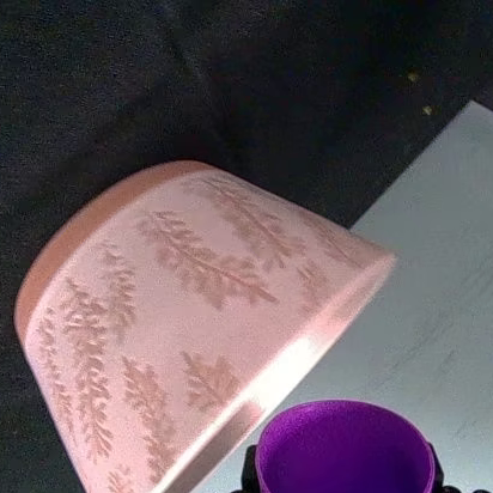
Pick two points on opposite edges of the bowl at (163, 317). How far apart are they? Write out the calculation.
True size ≈ 9.8 cm
Opposite edges: (57, 429), (285, 201)
Size in the image = sqrt((285 - 57)^2 + (429 - 201)^2) = 322 px
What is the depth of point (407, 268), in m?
0.770
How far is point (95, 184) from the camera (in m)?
0.140
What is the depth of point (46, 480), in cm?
31.1
